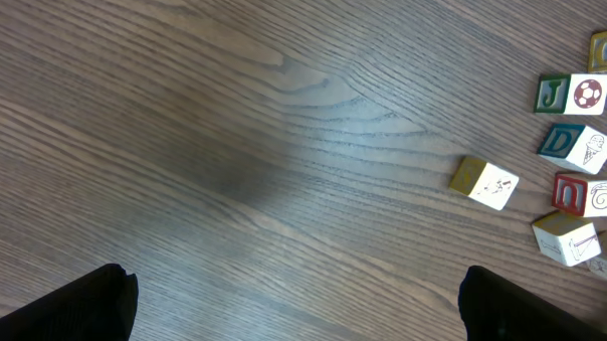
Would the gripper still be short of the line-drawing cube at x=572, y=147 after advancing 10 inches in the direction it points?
No.
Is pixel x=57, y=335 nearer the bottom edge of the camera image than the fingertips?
Yes.
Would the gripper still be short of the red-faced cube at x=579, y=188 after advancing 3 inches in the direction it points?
Yes.
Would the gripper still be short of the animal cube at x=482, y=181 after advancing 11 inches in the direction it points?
No.
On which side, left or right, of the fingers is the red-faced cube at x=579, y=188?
right
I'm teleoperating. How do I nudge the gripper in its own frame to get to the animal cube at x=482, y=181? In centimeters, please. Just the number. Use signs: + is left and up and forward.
(-15.2, -4.7, 15.0)
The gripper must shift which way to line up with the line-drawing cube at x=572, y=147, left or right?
right
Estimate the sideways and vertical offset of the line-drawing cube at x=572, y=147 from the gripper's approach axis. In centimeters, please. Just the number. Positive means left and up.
(-22.2, -2.3)
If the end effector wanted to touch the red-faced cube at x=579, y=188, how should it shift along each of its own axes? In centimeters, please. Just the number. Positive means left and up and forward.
(-24.0, -5.9, 16.0)
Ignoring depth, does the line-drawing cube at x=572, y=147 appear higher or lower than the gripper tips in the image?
Higher.
